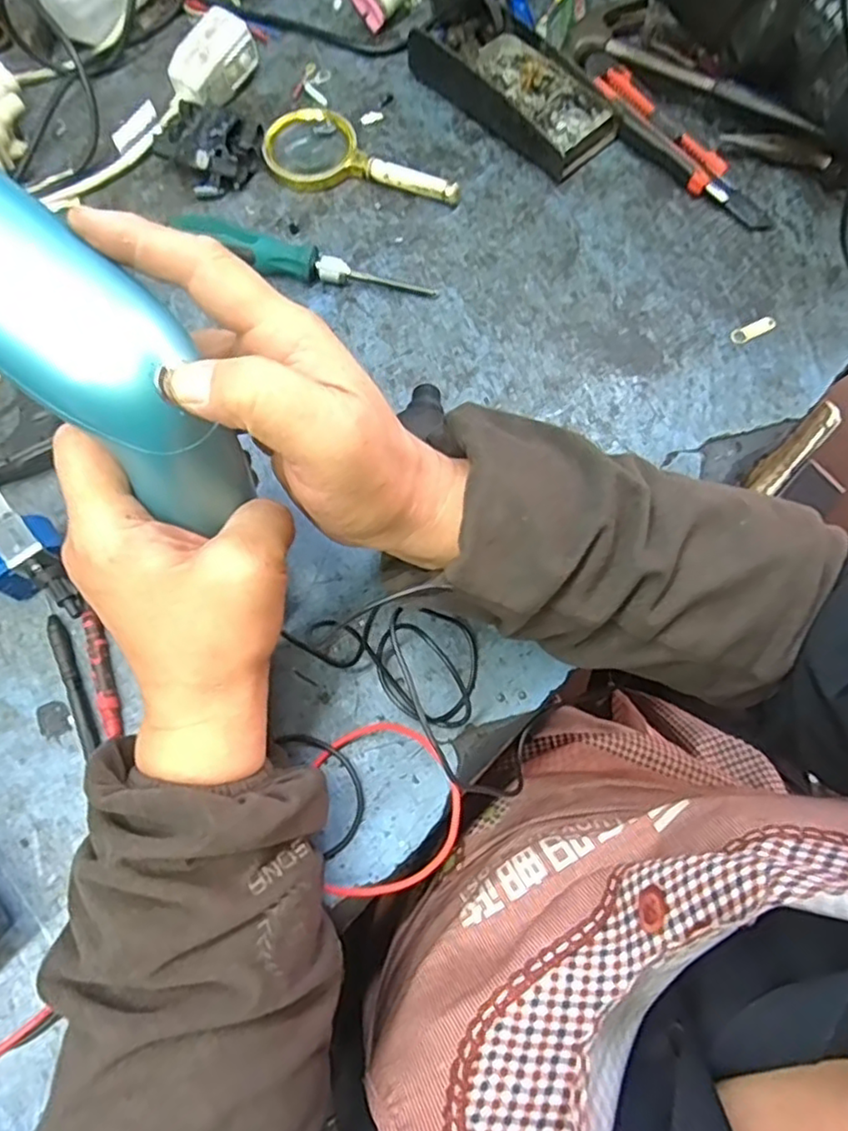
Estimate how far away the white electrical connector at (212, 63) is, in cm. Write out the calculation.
Opposite edges: (244, 21), (181, 100)
Physical span across the view ≈ 7.6 cm
Apparent span = √((244 - 181)² + (100 - 21)²) = 101 px
Focal length ≈ 650 px
Distance from the camera = focal length × physical span / apparent span = 650 × 7.6 / 101 = 48.9 cm
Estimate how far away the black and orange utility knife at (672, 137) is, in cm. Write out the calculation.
Opposite edges: (596, 76), (759, 230)
Physical span across the view ≈ 16.9 cm
Apparent span = √((759 - 596)² + (230 - 76)²) = 224 px
Distance from the camera = focal length × physical span / apparent span = 650 × 16.9 / 224 = 49.0 cm
